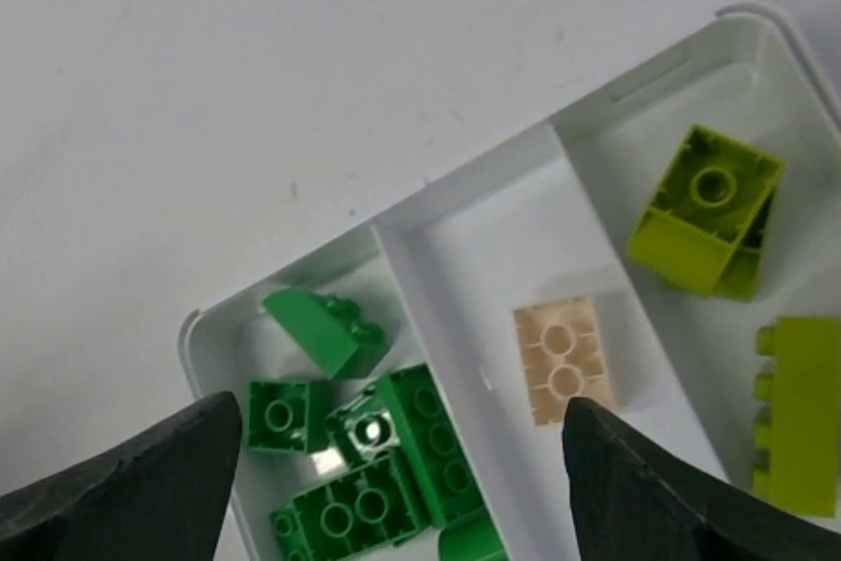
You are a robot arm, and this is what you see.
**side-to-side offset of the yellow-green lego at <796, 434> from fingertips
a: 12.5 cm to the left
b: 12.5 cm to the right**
b

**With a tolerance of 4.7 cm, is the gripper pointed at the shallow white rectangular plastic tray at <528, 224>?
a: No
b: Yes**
a

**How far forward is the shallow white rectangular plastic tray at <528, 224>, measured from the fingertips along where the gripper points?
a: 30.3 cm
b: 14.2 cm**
b

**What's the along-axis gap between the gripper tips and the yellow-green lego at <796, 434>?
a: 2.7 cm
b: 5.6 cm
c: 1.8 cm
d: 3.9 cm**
d

